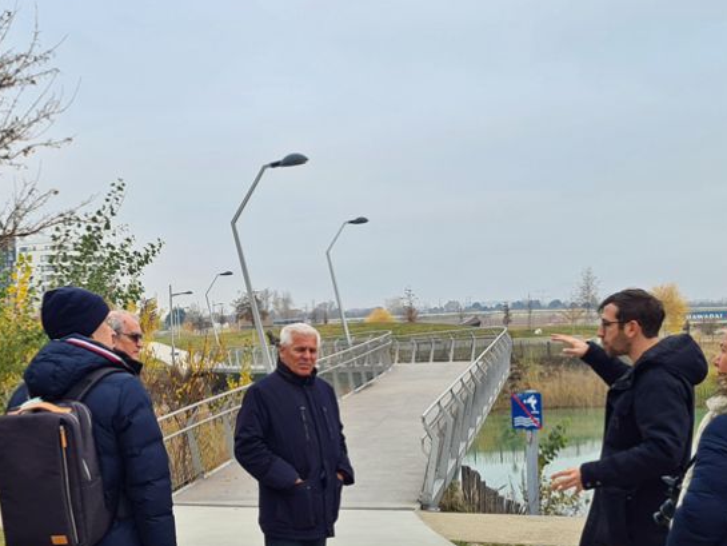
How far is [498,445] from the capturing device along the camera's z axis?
112 feet

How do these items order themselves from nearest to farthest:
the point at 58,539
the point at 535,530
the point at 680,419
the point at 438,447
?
the point at 58,539 < the point at 680,419 < the point at 535,530 < the point at 438,447

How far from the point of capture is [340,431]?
6415 mm

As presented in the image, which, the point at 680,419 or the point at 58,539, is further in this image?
the point at 680,419

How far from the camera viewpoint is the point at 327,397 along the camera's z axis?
20.8ft

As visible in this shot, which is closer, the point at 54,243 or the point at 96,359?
the point at 96,359

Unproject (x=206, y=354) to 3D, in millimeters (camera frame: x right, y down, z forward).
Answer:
(-2755, 1429, 23315)

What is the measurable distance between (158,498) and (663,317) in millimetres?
2352

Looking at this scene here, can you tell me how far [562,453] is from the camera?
105ft

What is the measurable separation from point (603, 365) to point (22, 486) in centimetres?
277

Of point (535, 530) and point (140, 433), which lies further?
point (535, 530)

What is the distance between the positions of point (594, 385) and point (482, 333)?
60.1 feet

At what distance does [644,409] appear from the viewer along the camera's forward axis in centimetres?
513

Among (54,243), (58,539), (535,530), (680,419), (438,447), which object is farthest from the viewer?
(54,243)

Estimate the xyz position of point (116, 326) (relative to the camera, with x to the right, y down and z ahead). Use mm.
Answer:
(-882, 192, 4731)

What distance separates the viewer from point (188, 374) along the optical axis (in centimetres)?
2371

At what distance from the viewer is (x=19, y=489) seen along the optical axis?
4.09 metres

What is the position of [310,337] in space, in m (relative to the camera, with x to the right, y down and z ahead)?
(-0.25, 0.29, 6.17)

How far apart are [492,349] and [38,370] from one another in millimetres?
27526

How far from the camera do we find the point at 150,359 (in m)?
22.6

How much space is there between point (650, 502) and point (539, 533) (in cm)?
647

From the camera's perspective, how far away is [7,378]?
18.1 metres

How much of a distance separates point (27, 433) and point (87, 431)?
0.61ft
